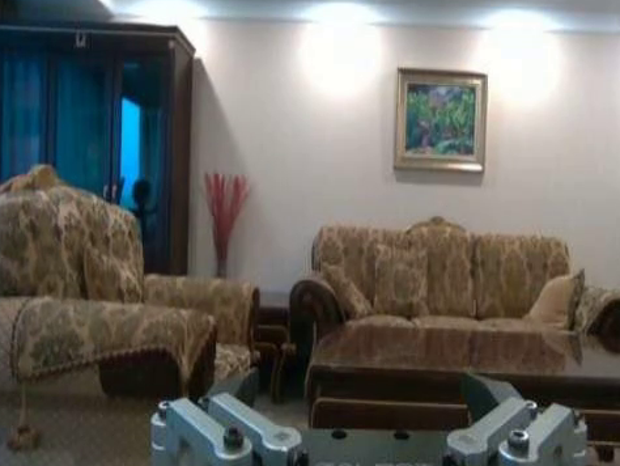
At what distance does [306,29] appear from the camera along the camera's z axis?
3744 mm

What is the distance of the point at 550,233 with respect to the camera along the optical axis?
3.54 m

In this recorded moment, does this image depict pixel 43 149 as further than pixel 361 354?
Yes

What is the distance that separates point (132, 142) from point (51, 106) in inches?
24.86

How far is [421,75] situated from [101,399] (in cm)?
308.3

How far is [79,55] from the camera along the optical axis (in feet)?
11.41

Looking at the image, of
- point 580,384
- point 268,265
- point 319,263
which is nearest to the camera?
point 580,384

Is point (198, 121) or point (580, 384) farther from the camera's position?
point (198, 121)

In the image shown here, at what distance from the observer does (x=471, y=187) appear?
3.61 meters

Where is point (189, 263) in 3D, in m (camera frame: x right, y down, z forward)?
(-1.053, 0.198, 3.799)

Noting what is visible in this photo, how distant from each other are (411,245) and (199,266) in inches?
72.15

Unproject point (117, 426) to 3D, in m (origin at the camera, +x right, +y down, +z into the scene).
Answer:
(-0.661, 0.498, 1.497)

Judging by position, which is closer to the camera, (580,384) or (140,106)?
(580,384)

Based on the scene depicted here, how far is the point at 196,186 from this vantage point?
12.513ft

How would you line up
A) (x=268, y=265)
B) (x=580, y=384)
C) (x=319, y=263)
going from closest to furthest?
(x=580, y=384), (x=319, y=263), (x=268, y=265)

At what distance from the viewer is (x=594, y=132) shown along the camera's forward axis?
351.1cm

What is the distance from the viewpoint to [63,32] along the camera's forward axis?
3.40 m

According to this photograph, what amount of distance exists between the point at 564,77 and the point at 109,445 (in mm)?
3879

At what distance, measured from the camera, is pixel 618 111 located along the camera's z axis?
349.2cm

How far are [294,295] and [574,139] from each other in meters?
2.67

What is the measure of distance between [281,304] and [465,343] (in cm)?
130.5

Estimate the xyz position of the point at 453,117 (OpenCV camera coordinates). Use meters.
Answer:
(1.247, -0.759, 3.614)

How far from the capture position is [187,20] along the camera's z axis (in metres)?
3.84
